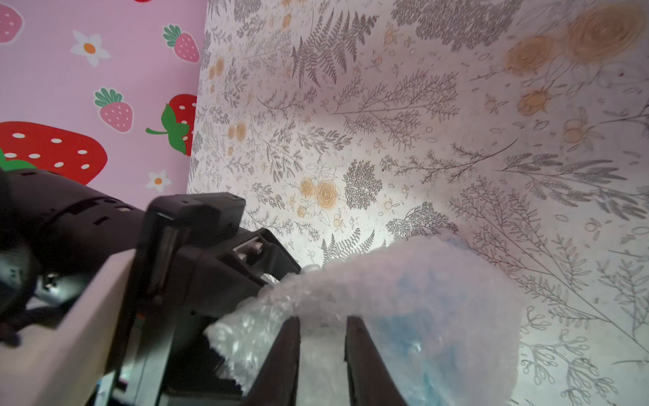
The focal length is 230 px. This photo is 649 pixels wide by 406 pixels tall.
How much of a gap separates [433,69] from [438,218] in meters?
0.149

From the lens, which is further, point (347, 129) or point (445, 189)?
point (347, 129)

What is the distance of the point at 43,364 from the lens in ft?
0.197

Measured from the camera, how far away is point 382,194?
0.290m

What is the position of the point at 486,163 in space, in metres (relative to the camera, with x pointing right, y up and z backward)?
(0.154, 0.035, -0.223)

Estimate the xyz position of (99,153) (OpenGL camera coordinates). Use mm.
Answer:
(-560, 115, -569)

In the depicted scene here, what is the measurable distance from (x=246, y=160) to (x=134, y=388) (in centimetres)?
42.0

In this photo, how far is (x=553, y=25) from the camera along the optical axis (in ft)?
0.633

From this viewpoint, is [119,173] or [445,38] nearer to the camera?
[445,38]

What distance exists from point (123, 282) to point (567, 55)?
0.324 m

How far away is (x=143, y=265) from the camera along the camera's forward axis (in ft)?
0.313

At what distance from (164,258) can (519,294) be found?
270 mm

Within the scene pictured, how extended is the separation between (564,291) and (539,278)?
0.054 ft

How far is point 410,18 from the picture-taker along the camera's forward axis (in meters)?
0.266

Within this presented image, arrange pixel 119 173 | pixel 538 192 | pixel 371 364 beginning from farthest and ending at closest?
pixel 119 173
pixel 538 192
pixel 371 364

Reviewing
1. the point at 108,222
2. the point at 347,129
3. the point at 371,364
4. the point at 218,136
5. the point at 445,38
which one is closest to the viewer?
the point at 371,364

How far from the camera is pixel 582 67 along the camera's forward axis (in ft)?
0.601

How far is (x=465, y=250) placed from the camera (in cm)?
23.3

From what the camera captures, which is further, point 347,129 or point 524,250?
point 347,129

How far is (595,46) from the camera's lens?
17.9 centimetres

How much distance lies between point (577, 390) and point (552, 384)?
0.014 m

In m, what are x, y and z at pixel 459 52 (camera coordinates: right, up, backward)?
(0.136, 0.142, -0.236)

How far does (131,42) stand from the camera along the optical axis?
0.552 meters
